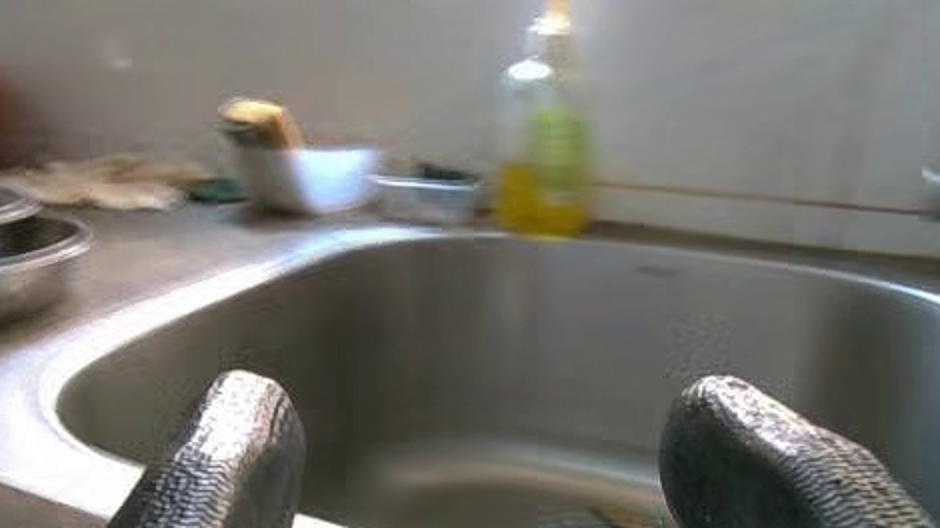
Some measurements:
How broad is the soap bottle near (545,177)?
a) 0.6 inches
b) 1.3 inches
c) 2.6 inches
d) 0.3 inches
c
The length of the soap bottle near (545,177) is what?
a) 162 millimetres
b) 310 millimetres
a
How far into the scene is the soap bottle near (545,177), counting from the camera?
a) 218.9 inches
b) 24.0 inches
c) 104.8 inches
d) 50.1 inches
b
